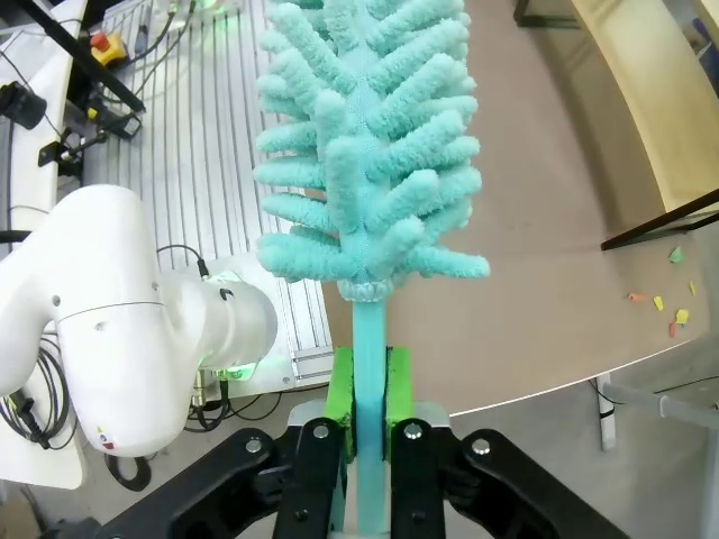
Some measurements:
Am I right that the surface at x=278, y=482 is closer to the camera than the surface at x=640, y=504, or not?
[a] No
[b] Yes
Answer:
b
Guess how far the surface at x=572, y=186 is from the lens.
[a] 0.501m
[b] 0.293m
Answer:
a
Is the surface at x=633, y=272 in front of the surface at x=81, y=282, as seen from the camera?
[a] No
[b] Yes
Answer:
a
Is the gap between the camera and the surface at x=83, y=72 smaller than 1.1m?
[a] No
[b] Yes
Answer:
b
